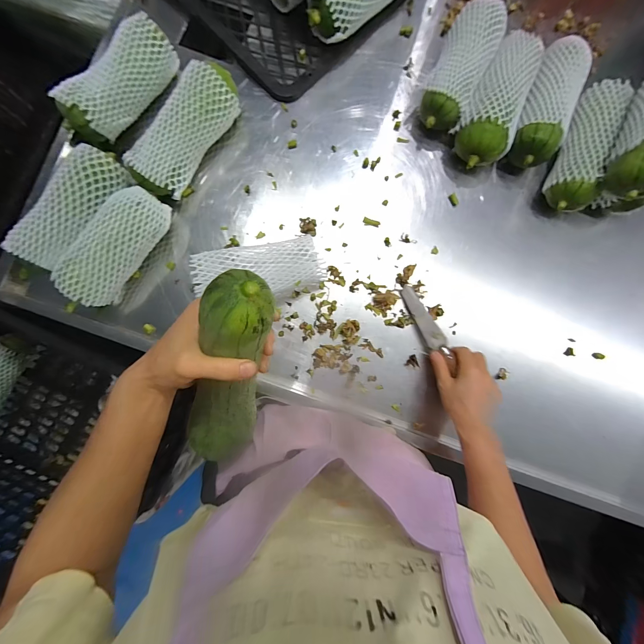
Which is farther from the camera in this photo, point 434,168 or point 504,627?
point 434,168

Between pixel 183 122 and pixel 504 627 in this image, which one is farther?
pixel 183 122

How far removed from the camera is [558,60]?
17.96 inches

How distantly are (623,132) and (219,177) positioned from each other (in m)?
0.60

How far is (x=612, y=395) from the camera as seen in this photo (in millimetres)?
1419

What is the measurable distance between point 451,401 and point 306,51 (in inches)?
23.92

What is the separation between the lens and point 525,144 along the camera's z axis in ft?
1.49

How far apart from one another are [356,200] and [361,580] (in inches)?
18.91

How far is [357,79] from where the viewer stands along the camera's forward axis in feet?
1.69

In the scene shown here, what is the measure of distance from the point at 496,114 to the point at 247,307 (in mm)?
475

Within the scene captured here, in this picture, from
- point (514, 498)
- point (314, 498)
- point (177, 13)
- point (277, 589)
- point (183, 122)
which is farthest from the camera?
point (177, 13)

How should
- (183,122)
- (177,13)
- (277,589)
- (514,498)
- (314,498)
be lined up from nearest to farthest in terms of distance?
(277,589), (314,498), (514,498), (183,122), (177,13)

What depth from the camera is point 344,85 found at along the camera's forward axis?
0.51m

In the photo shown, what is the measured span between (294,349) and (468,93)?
476 mm

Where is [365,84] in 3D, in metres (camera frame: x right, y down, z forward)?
(0.074, -0.408, 0.513)

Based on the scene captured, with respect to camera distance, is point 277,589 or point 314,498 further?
point 314,498

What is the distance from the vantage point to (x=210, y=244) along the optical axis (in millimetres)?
479

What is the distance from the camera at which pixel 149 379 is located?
9.90 inches

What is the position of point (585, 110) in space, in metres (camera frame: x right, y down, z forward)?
(0.409, -0.328, 0.465)

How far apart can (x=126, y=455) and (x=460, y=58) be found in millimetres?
655

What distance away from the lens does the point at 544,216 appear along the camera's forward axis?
0.52 m

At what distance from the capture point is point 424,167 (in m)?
0.50

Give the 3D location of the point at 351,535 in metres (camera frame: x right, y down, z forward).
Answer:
(0.022, 0.156, 0.219)
